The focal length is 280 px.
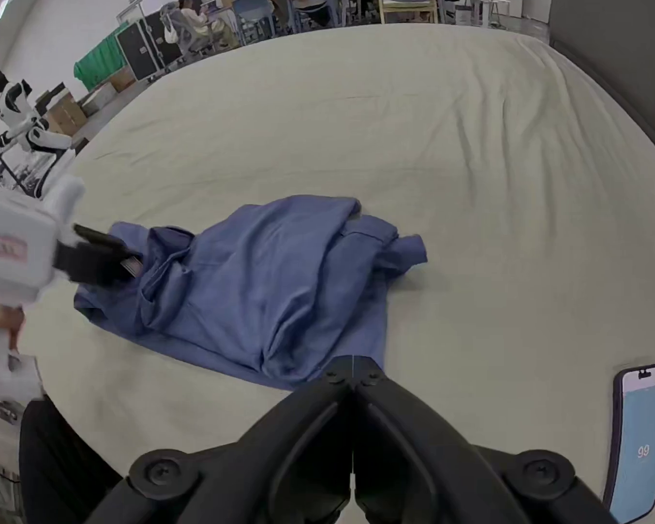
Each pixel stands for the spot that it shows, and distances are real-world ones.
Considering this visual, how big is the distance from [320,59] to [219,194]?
56.1 cm

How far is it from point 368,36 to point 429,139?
716 mm

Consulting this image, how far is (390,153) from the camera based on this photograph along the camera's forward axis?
13.69 inches

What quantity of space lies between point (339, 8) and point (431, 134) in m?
3.16

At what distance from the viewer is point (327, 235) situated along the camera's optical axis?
22.5 cm

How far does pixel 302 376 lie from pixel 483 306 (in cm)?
16.5

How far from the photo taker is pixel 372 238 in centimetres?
22.0

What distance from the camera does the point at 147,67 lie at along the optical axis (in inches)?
138.58

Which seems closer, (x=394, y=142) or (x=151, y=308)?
(x=151, y=308)

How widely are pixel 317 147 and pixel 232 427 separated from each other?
370 mm

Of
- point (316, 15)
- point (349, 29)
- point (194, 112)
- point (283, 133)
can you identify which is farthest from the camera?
point (316, 15)

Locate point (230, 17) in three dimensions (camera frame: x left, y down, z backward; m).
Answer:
(1.431, -3.311, -2.636)

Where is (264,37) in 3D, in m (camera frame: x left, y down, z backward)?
(0.958, -3.081, -2.924)

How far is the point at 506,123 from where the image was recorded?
1.126 feet

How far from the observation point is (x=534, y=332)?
192 mm

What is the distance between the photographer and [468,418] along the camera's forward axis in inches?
6.83

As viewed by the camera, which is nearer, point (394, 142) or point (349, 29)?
point (394, 142)

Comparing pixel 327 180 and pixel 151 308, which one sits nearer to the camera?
pixel 151 308

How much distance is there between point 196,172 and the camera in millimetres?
430

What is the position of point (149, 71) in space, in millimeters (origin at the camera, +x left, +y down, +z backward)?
(3408, -3418, -3610)

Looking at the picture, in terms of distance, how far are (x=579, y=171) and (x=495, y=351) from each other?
1.001ft

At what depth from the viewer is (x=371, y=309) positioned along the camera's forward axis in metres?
0.23

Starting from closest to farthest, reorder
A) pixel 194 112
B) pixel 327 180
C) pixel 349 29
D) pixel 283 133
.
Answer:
1. pixel 327 180
2. pixel 283 133
3. pixel 194 112
4. pixel 349 29
